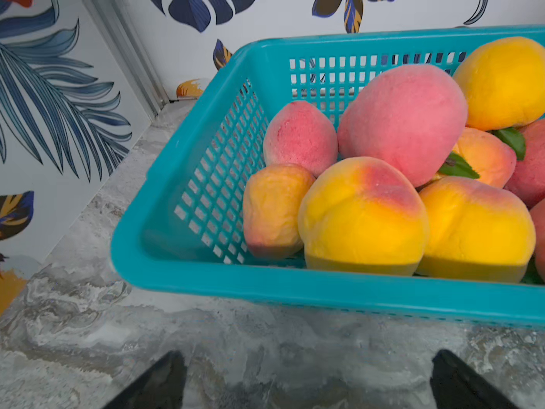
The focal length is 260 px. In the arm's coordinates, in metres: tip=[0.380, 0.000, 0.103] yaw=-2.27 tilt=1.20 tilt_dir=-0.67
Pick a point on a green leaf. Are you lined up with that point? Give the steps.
Green leaf: pixel (456, 168)
Going straight down, the gripper lands at: (319, 408)
Gap right in the picture ≈ 0.102 m
Gap up in the picture ≈ 0.120 m
Picture right, in the arm's axes = (cos(yaw), sin(yaw)) = (cos(-2.27), sin(-2.27)) = (-0.644, -0.765)
Picture up, in the arm's axes = (-sin(yaw), cos(yaw)) = (0.765, -0.644)
Move = gap right · picture right + gap up · picture up = 0.102 · (-0.644, -0.765) + 0.120 · (0.765, -0.644) = (0.026, -0.155) m
New position = tip + move = (0.380, 0.000) + (0.026, -0.155) = (0.406, -0.155) m
Distance to move = √(0.026² + (-0.155)²) = 0.157 m
Lined up (within 0.02 m)? 0.157 ≥ 0.02, so no
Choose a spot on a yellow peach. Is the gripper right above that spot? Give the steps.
Yellow peach: pixel (363, 222)
Going straight down, the gripper lands at: (319, 408)
Gap right in the picture ≈ 0.026 m
Gap up in the picture ≈ 0.056 m
Picture right, in the arm's axes = (cos(yaw), sin(yaw)) = (cos(-2.27), sin(-2.27)) = (-0.644, -0.765)
Picture up, in the arm's axes = (-sin(yaw), cos(yaw)) = (0.765, -0.644)
Move = gap right · picture right + gap up · picture up = 0.026 · (-0.644, -0.765) + 0.056 · (0.765, -0.644) = (0.026, -0.056) m
New position = tip + move = (0.380, 0.000) + (0.026, -0.056) = (0.406, -0.056) m
Distance to move = √(0.026² + (-0.056)²) = 0.062 m
Lined up (within 0.02 m)? 0.062 ≥ 0.02, so no
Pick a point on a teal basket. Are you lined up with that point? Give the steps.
Teal basket: pixel (178, 249)
Going straight down, the gripper lands at: (319, 408)
Gap right in the picture ≈ -0.077 m
Gap up in the picture ≈ 0.062 m
Picture right, in the arm's axes = (cos(yaw), sin(yaw)) = (cos(-2.27), sin(-2.27)) = (-0.644, -0.765)
Picture up, in the arm's axes = (-sin(yaw), cos(yaw)) = (0.765, -0.644)
Move = gap right · picture right + gap up · picture up = -0.077 · (-0.644, -0.765) + 0.062 · (0.765, -0.644) = (0.097, 0.019) m
New position = tip + move = (0.380, 0.000) + (0.097, 0.019) = (0.477, 0.019) m
Distance to move = √(0.097² + 0.019²) = 0.099 m
Lined up (within 0.02 m)? 0.099 ≥ 0.02, so no
